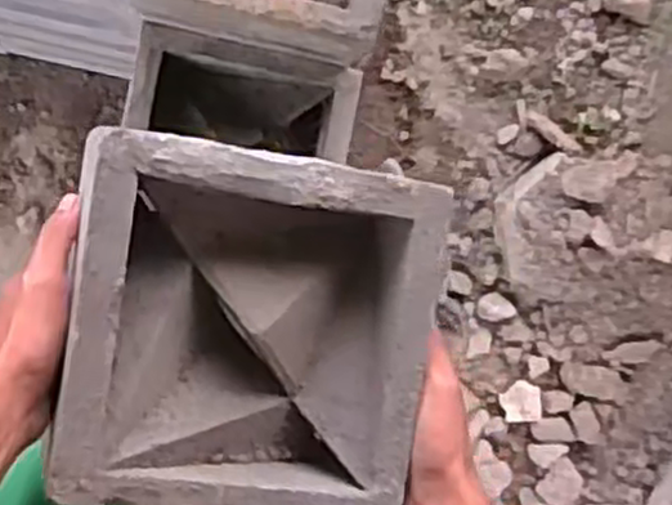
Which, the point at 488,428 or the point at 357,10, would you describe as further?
the point at 488,428

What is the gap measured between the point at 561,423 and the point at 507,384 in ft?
0.318

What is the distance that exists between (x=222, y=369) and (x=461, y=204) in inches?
36.94

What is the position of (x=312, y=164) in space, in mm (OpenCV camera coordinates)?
(-14, -47, 507)

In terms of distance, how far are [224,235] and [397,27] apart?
0.952m

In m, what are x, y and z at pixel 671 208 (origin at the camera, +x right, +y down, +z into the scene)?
(0.461, -0.061, 1.367)

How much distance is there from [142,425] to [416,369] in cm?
15.6

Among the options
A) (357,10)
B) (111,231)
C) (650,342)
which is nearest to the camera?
(111,231)

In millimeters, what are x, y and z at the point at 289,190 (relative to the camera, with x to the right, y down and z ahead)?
(-26, -33, 505)

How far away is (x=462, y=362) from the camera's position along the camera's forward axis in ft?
4.759

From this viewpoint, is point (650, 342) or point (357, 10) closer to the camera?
point (357, 10)

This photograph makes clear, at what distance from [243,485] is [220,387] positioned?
59 millimetres

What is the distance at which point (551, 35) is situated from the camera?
141.3 centimetres

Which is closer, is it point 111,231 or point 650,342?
point 111,231

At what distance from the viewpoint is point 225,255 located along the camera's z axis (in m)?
0.527

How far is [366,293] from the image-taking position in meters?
0.563

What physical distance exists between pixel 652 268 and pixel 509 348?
9.22 inches

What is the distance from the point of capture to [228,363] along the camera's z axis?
1.788 ft

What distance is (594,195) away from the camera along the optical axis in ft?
4.444

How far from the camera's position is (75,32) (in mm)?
1075

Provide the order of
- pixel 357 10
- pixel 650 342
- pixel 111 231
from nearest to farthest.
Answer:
1. pixel 111 231
2. pixel 357 10
3. pixel 650 342

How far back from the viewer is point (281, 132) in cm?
85.8

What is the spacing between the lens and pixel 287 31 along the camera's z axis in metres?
0.736
